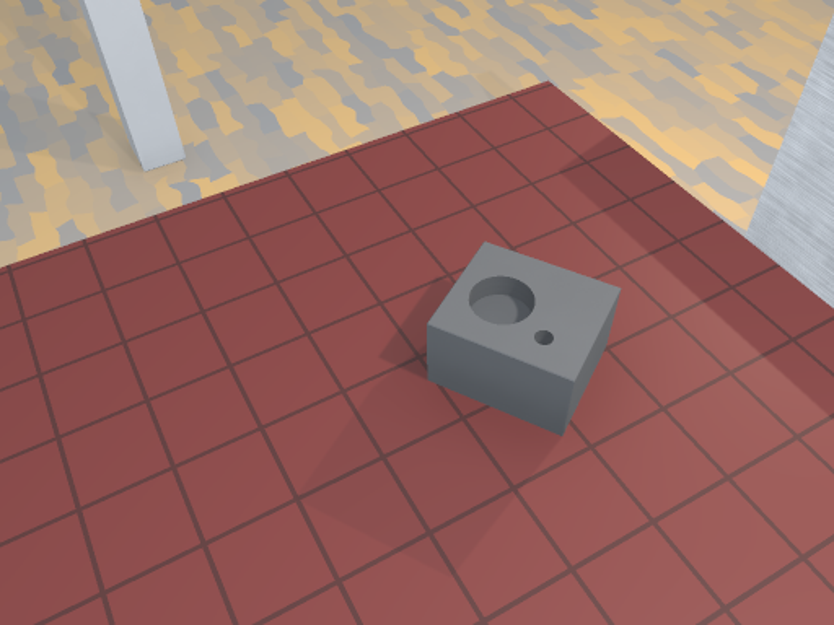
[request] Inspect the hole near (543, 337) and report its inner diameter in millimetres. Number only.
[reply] 9
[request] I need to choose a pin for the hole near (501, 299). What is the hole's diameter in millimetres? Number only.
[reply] 32
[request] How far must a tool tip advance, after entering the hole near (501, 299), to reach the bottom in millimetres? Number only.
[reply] 13
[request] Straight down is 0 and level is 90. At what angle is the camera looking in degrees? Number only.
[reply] 42
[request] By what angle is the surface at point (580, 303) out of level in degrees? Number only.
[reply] 0
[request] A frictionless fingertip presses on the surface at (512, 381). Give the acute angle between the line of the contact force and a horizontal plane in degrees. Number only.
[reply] 0
